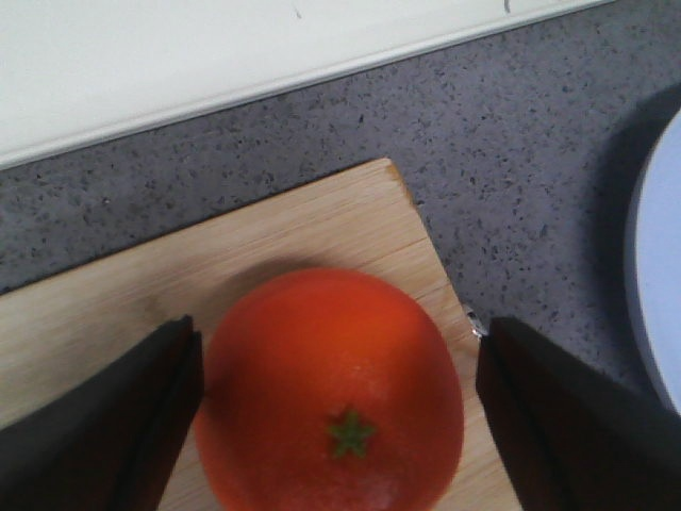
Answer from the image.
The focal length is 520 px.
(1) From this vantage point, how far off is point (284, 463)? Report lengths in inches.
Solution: 3.8 in
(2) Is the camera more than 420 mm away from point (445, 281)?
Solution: No
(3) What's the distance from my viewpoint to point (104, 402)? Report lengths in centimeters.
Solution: 7.7 cm
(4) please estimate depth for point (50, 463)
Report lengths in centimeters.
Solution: 6.3 cm
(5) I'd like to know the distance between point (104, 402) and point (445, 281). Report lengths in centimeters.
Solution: 13.3 cm
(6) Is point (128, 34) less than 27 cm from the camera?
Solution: Yes
